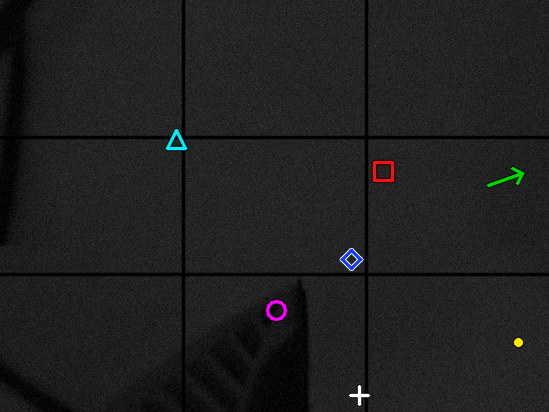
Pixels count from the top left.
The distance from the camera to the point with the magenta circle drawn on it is 121 mm.
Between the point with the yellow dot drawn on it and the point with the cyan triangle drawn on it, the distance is 80 mm.
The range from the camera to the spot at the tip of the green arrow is 180 mm.
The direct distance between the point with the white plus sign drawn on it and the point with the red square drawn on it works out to 47 mm.
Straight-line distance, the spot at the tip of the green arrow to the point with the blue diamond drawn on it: 38 mm.
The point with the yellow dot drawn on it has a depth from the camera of 188 mm.
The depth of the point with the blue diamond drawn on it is 194 mm.
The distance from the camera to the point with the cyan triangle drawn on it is 198 mm.
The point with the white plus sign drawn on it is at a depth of 200 mm.
